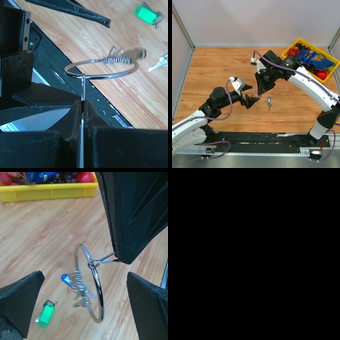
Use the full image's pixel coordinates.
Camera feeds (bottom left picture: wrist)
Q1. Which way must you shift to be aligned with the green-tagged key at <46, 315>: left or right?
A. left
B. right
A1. A. left

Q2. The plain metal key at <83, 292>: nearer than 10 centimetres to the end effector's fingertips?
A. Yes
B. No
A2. B. No

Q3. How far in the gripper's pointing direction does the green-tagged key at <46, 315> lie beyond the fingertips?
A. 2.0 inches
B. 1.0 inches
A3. B. 1.0 inches

